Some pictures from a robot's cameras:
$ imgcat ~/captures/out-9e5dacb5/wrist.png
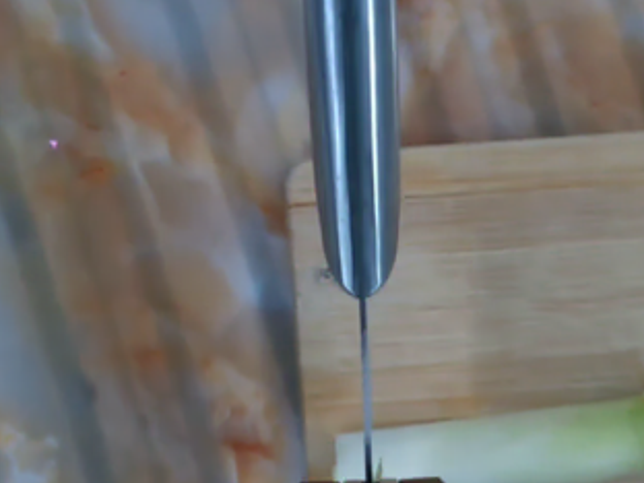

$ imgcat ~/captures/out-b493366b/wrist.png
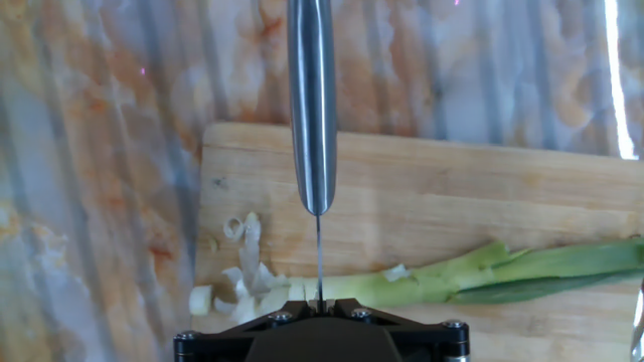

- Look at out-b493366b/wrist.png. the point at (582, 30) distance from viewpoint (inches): 13.3
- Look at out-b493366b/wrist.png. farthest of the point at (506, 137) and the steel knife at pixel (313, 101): point at (506, 137)
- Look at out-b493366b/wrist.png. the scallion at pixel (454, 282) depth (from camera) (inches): 12.8
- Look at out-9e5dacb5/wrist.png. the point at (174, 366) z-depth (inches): 13.9
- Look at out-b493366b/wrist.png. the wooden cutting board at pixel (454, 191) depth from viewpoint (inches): 13.0
